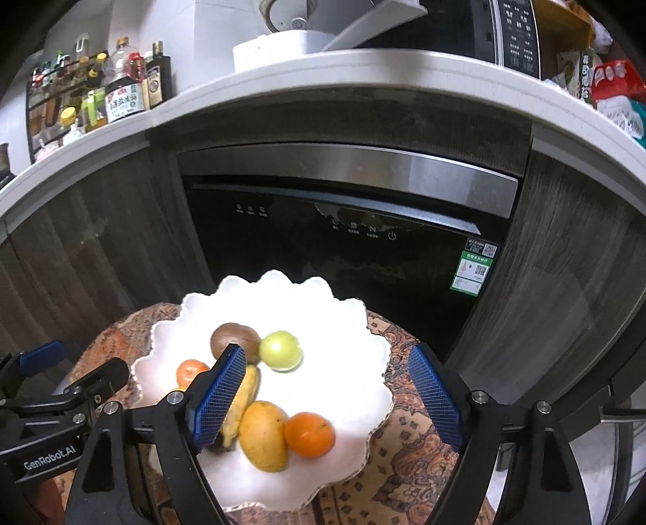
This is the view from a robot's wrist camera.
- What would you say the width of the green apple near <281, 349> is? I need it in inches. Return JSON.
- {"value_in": 2}
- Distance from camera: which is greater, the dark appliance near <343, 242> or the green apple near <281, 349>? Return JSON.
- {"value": "dark appliance"}
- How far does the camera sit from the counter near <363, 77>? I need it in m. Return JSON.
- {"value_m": 0.19}
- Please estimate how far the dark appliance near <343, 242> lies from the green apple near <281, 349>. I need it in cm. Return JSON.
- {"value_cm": 19}
